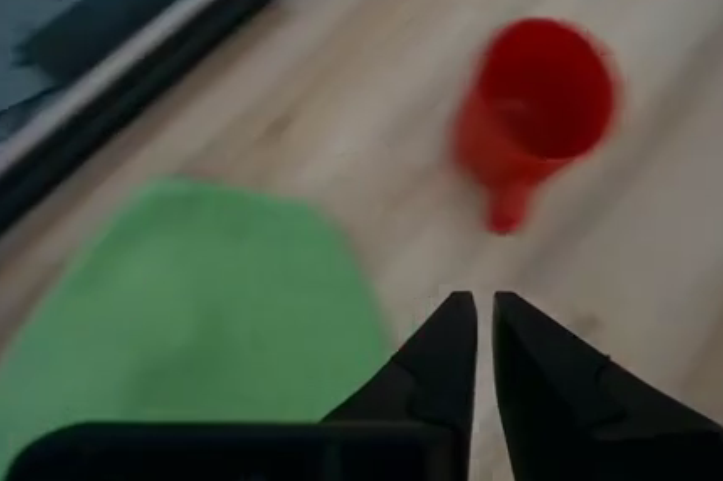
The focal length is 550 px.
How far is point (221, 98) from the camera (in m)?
0.35
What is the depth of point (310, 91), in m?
0.37
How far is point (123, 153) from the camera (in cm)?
33.7
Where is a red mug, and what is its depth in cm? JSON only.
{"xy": [542, 103], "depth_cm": 37.0}
